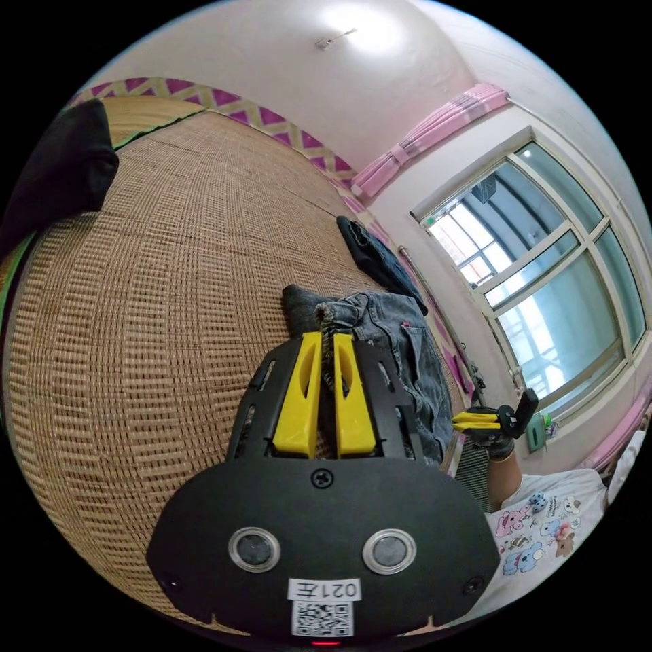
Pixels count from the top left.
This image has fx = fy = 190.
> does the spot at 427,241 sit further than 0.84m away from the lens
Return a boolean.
true
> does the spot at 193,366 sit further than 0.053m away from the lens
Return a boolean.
true
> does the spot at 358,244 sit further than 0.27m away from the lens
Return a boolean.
true
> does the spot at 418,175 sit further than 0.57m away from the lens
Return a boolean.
true
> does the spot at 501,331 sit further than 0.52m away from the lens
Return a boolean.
true
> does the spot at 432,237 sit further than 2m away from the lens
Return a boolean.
false
